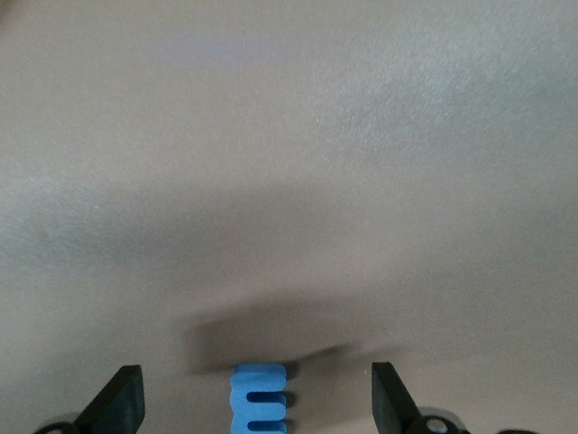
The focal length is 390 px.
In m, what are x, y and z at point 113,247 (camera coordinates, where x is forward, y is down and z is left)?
(0.163, 0.013, 0.074)

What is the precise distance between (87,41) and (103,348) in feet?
0.42

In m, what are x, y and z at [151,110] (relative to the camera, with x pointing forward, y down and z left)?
(0.156, -0.043, 0.056)

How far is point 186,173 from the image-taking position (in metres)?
0.16

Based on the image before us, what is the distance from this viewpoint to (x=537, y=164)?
161 millimetres

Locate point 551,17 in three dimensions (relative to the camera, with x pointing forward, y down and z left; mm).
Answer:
(154, -78, -102)

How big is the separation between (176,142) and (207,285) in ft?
0.20

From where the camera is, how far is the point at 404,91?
0.16 meters

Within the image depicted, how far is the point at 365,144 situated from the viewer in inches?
6.25

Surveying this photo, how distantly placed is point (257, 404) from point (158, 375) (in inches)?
1.82

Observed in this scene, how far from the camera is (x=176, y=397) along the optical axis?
0.17m

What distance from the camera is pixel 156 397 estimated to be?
171mm

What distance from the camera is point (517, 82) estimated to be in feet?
0.51

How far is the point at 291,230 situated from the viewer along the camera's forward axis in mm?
163

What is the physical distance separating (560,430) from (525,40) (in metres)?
0.17

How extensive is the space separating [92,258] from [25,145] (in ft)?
0.18

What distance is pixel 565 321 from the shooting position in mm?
169
